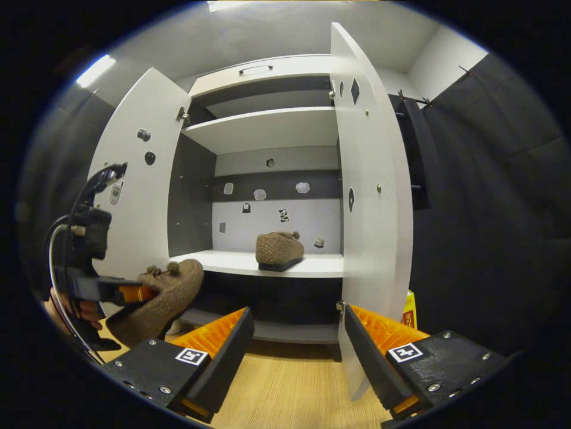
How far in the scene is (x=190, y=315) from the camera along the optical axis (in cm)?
44.8

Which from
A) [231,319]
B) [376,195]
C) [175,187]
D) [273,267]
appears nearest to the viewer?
[231,319]

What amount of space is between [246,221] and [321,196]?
0.302 m

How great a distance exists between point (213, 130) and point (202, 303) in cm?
65.1

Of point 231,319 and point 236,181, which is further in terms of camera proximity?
point 236,181

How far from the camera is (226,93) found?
1.673 feet

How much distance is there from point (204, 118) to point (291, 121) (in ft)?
1.190

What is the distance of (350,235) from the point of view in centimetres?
31.1

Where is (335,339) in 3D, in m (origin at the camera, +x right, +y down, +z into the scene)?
(0.107, 0.317, 0.326)

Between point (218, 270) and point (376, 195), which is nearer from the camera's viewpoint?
point (376, 195)

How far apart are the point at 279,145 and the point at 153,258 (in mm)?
606

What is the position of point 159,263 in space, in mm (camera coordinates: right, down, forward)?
(-349, 146, 417)

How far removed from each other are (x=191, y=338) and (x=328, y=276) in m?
0.337

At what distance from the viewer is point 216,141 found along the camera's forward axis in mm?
605

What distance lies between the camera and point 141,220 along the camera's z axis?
1.193ft

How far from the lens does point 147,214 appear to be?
38.4 centimetres

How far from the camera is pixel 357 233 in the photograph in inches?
10.14

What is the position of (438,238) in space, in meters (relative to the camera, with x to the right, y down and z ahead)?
(0.695, 0.120, 0.645)

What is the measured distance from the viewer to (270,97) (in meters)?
0.561

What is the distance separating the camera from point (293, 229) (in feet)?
2.244

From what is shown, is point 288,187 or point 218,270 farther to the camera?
point 288,187

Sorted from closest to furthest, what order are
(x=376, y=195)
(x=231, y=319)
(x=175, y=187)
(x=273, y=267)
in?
(x=231, y=319), (x=376, y=195), (x=273, y=267), (x=175, y=187)

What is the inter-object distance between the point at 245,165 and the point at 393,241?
691 millimetres
